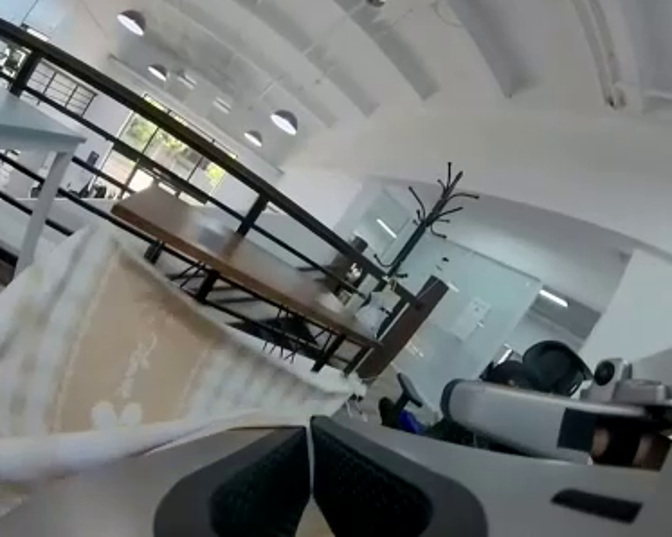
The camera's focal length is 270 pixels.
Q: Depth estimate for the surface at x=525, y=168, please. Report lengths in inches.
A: Approximately 83.5 in.
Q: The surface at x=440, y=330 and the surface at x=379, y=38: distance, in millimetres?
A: Approximately 4240 mm.
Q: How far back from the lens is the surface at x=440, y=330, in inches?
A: Approximately 161.3 in.
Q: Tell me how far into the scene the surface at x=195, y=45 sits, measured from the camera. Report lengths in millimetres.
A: Approximately 4685 mm.
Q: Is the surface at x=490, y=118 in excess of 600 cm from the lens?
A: Nope.
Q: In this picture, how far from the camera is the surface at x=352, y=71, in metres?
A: Approximately 3.965 m.
